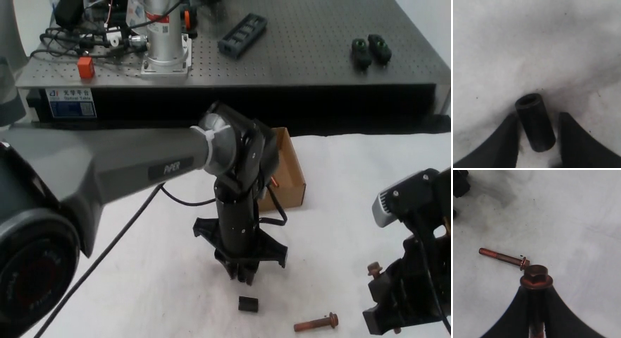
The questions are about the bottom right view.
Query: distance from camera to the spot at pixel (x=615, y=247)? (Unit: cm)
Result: 26 centimetres
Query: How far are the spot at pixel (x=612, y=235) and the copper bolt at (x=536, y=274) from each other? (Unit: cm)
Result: 20 centimetres
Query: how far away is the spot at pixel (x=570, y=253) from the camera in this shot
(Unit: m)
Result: 0.26 metres
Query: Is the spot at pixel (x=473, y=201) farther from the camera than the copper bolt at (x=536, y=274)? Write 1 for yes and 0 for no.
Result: 1
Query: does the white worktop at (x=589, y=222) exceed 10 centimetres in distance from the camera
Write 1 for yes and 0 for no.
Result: 1
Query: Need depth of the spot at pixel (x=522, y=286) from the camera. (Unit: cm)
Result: 10 centimetres
